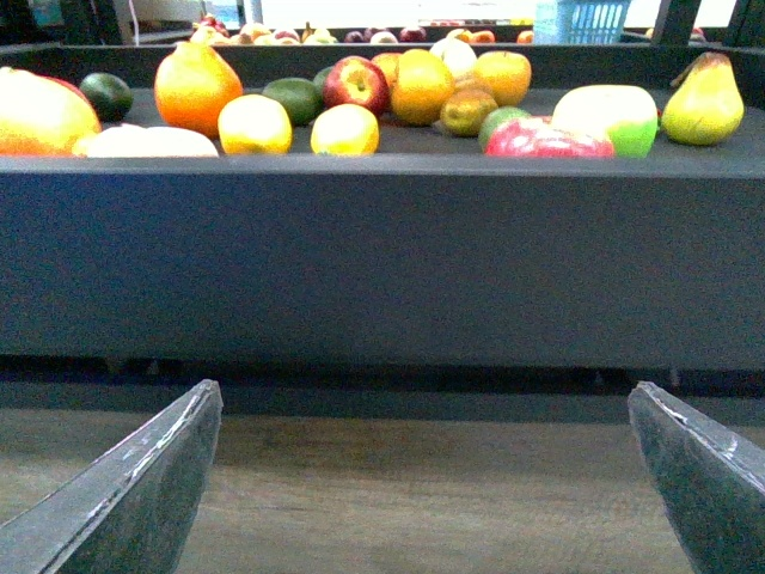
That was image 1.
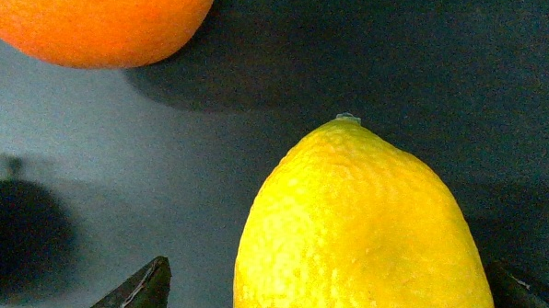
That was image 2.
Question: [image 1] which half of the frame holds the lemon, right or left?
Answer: Left

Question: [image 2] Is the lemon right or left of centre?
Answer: Right

